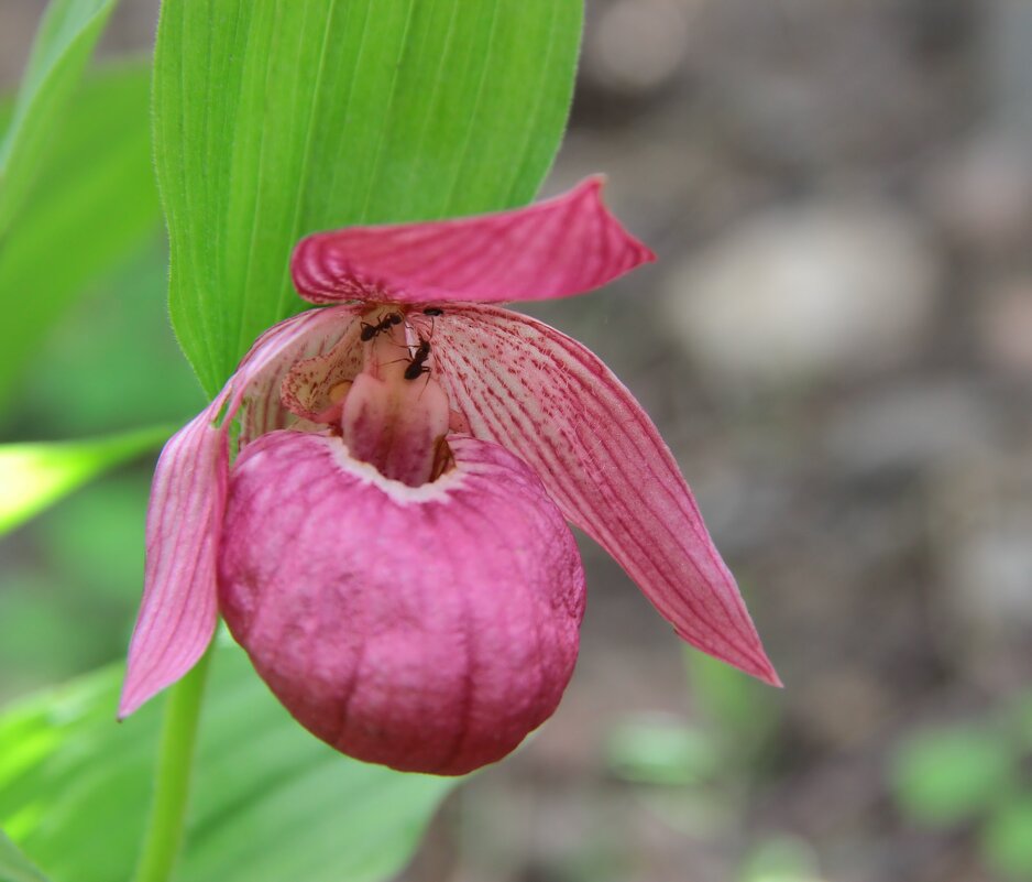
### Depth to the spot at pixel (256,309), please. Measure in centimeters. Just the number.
21.6

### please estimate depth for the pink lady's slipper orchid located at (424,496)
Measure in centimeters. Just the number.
20.1

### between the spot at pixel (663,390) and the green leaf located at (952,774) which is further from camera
spot at pixel (663,390)

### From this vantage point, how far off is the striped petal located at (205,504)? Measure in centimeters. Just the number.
19.7

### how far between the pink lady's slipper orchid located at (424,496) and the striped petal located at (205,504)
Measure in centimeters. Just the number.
2.5

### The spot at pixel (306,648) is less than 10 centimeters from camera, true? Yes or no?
no

